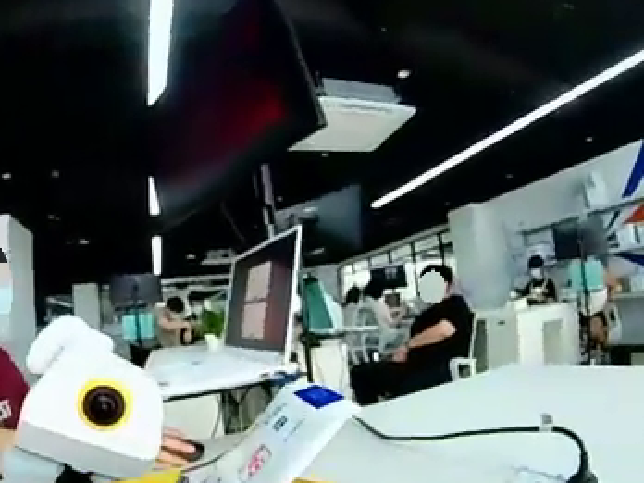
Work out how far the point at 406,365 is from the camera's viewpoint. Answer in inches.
86.3 in

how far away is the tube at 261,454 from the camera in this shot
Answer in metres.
0.092 m

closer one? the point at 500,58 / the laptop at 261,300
the laptop at 261,300

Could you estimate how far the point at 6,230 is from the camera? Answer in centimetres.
351.1 cm

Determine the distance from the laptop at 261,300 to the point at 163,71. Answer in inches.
81.5 in

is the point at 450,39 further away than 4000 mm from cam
no

